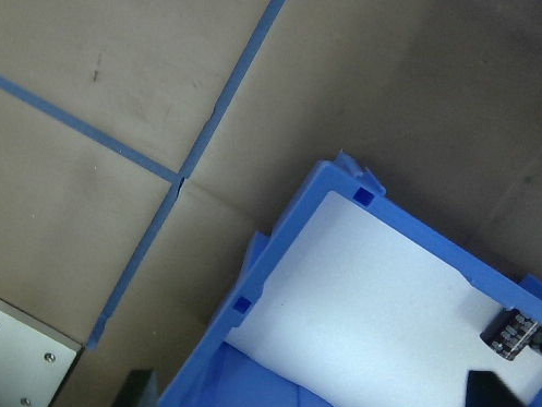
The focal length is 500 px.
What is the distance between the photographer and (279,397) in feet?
1.307

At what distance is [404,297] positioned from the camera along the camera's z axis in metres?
0.406

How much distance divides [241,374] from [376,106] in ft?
0.779

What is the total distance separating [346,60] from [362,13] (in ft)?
0.116

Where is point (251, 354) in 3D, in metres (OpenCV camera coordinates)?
(-0.017, 0.127, 0.423)

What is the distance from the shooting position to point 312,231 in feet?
1.317

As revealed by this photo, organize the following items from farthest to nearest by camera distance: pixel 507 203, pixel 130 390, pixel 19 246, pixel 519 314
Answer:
1. pixel 19 246
2. pixel 507 203
3. pixel 519 314
4. pixel 130 390

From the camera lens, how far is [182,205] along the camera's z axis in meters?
0.431

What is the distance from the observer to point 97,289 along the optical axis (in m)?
0.455

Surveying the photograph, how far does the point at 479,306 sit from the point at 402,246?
3.13 inches

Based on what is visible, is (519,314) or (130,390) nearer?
(130,390)

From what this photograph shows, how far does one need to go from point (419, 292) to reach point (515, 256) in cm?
9.0

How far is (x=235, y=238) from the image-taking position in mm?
435

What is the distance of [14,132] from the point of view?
42.6 centimetres

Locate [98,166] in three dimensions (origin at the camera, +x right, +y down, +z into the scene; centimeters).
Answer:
(-14.7, -3.2, 42.8)

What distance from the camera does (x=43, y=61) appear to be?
410 millimetres

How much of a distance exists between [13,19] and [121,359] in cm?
31.0

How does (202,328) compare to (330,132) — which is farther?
(202,328)

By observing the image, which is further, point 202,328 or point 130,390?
point 202,328

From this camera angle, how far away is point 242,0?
1.280ft

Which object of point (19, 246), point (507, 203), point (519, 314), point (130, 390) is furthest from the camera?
point (19, 246)

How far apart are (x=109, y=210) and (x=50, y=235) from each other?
61 mm

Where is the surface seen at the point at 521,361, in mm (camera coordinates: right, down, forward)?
(207, 131, 416)
